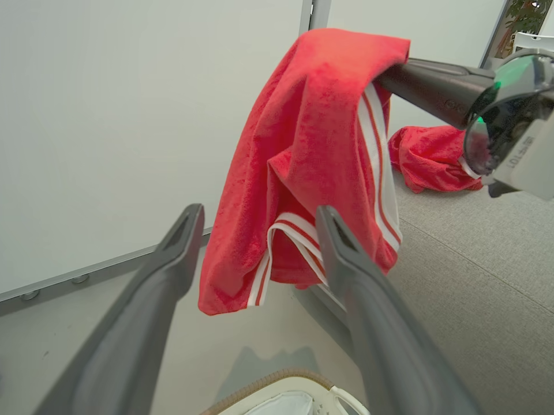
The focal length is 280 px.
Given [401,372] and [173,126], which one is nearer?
[401,372]

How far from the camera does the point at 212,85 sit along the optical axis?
0.612m

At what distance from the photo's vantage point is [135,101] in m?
0.532

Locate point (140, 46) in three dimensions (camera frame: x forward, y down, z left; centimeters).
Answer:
(49.4, -29.6, 24.9)

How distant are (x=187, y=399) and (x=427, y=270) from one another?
48.0 cm

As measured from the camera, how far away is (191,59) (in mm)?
559

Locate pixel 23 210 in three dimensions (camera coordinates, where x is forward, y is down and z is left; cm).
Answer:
(49.3, 0.5, 49.7)

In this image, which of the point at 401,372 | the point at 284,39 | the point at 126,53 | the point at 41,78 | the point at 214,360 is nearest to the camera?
the point at 401,372

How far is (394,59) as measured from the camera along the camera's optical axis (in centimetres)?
18.0

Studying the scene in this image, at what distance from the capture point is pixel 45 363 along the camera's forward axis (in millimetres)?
491

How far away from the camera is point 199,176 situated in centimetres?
70.0

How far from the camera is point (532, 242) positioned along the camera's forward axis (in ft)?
1.328

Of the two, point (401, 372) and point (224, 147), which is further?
point (224, 147)

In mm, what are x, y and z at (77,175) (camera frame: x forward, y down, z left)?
(526, -66, 404)

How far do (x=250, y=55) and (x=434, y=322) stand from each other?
629 mm

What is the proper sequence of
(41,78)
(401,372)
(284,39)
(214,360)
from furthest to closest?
(284,39)
(214,360)
(41,78)
(401,372)

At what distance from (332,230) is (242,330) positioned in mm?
602

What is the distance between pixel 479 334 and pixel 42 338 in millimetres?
801

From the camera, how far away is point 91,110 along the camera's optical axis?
491mm

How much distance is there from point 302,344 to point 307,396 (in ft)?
0.643

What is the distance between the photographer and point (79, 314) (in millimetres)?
594

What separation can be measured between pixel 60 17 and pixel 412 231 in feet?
2.146
